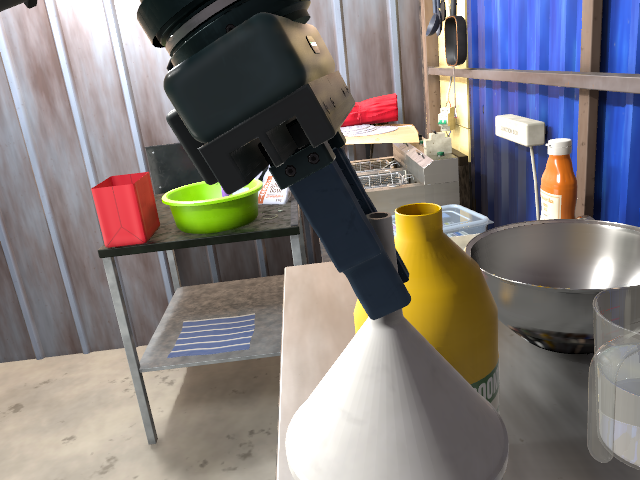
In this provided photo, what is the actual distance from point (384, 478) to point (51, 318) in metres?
2.887

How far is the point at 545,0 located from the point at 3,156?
2.330 meters

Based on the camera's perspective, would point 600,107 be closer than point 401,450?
No

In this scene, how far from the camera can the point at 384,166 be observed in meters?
2.224

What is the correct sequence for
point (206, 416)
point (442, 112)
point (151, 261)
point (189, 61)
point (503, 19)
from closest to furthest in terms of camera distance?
point (189, 61), point (503, 19), point (442, 112), point (206, 416), point (151, 261)

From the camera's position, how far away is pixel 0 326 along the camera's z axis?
276.7cm

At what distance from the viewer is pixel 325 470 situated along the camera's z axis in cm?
25.6

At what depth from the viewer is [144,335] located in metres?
2.819

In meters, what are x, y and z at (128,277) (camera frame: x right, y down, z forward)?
(-0.943, 0.185, 2.718)

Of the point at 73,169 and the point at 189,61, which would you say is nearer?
the point at 189,61

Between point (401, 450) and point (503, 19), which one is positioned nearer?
point (401, 450)

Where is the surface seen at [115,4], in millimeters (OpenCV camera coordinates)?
(-867, -999, 2340)

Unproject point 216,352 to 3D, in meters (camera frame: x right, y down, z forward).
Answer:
(-0.380, 0.413, 2.026)

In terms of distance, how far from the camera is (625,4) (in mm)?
968

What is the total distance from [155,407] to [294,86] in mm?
2335

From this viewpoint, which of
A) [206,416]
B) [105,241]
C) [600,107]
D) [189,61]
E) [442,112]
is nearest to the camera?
[189,61]

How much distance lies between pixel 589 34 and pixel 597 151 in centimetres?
22.5

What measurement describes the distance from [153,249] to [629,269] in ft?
4.710

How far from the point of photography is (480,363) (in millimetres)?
416

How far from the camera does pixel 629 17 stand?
37.83 inches

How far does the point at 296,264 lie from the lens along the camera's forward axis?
186.9 cm

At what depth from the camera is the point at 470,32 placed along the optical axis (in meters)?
1.767

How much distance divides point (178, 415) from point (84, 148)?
1259 mm
